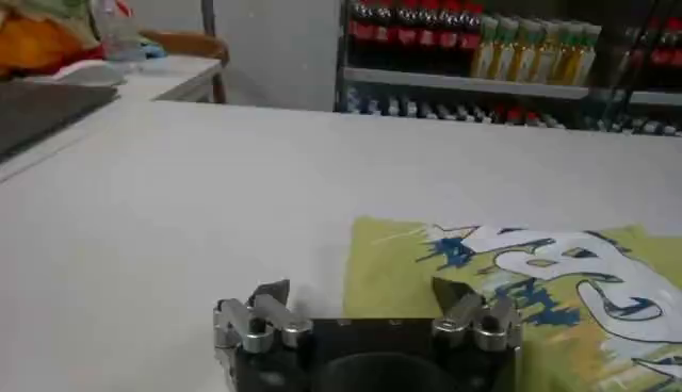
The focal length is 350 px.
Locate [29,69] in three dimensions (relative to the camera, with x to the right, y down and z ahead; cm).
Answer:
(-58.2, -24.3, 65.0)

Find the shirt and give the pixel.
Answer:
(532, 282)

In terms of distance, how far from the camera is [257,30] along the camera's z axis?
1.70m

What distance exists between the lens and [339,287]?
0.25 m

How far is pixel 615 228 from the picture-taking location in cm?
32.3

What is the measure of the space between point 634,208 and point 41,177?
62.0cm

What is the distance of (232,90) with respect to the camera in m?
1.85

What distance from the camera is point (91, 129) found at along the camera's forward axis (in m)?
0.46

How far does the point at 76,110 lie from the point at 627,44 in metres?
1.50

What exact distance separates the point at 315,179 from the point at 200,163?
0.439 ft

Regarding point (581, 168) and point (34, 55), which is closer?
point (581, 168)

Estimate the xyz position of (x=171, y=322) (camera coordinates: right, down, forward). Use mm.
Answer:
(-104, 74, 212)

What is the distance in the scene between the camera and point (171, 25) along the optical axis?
66.81 inches

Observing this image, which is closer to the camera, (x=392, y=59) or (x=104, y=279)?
(x=104, y=279)

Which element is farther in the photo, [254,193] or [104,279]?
[254,193]

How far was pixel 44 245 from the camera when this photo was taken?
261 millimetres

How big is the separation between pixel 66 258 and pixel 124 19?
61.3cm

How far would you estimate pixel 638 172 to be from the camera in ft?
1.54
